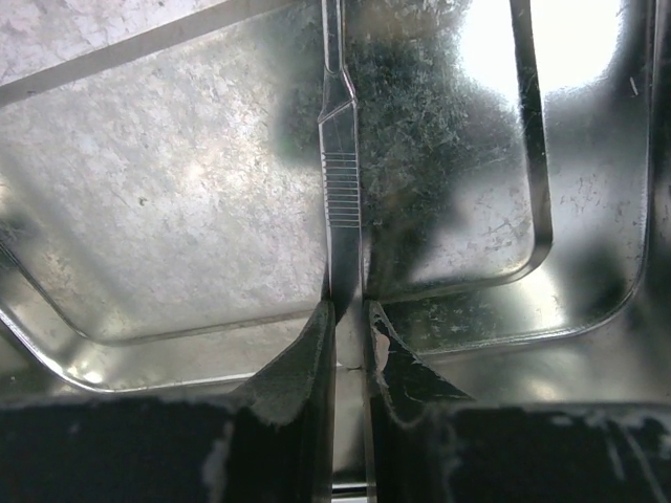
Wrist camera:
Operator: Which lies at a shorter distance from the camera: point (410, 86) or point (208, 227)?
Options: point (410, 86) | point (208, 227)
Robot: point (410, 86)
Operator: Say whether point (112, 69) is located less than 9 centimetres from the camera that shot this.
Options: Yes | No
Robot: No
Operator: So which is further, point (266, 85) or point (444, 247)?
Options: point (266, 85) | point (444, 247)
Robot: point (444, 247)
